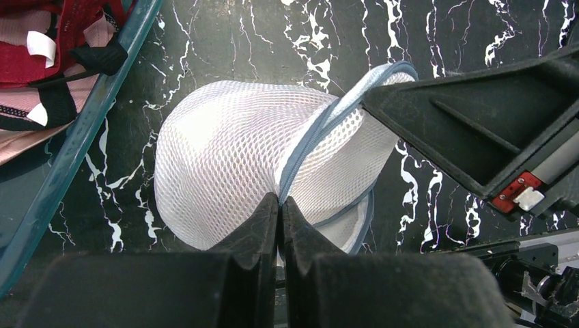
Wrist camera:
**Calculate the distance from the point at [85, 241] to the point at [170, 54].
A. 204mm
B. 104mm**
A

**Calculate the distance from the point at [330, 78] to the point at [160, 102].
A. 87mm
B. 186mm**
B

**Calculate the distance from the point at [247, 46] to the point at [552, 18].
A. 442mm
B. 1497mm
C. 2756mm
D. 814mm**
A

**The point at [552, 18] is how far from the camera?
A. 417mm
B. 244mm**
A

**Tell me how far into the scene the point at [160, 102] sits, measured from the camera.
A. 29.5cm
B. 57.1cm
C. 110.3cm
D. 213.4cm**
A

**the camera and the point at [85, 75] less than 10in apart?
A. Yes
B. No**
A

